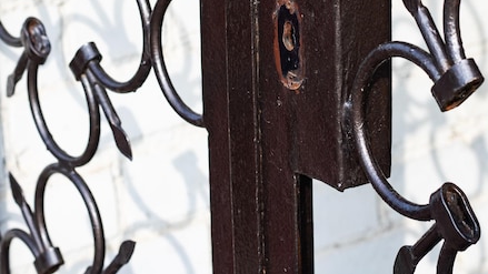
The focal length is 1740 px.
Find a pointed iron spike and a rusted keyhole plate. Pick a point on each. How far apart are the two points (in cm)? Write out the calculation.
Pointed iron spike: pixel (112, 119), depth ≈ 114.9 cm
Rusted keyhole plate: pixel (288, 41), depth ≈ 97.5 cm
Offset in the image plane ≈ 13.3 cm
Depth offset = 114.9 - 97.5 = 17.4 cm
Total distance = sqrt(offset in the image plane^2 + depth offset^2) = sqrt(13.3^2 + 17.4^2) = 21.9 cm
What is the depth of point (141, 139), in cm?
155.1
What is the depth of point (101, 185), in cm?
153.3
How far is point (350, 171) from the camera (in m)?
0.96
